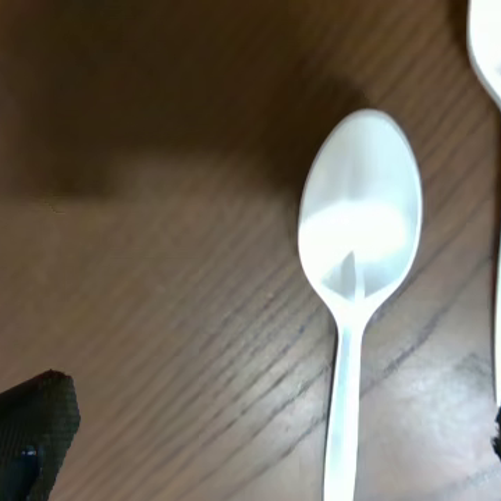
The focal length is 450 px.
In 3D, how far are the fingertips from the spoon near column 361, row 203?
68 millimeters
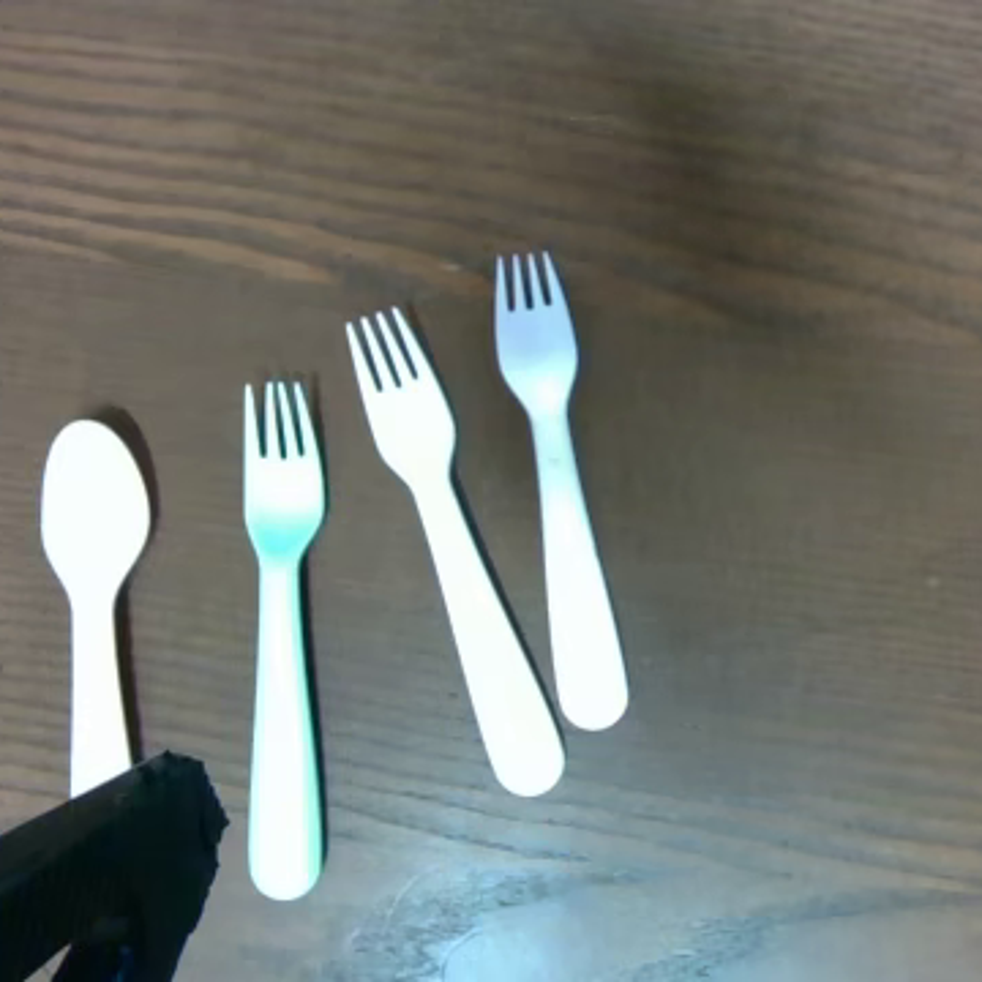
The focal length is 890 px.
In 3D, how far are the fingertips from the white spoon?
254 millimeters
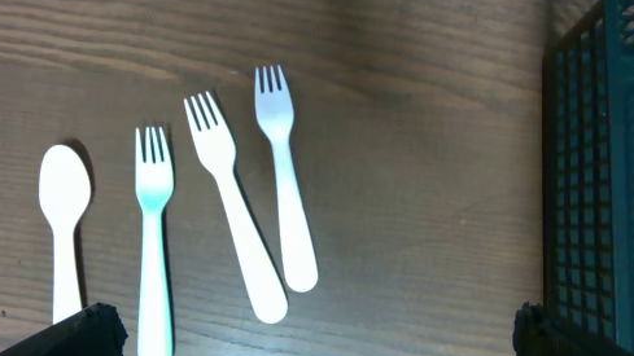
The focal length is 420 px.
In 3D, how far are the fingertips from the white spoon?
254 millimeters
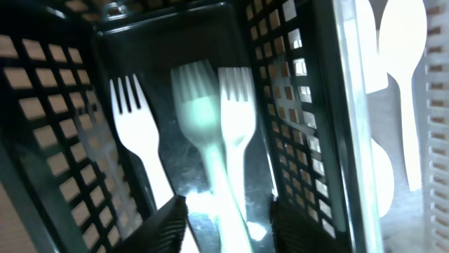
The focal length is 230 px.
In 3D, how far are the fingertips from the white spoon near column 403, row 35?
187 millimeters
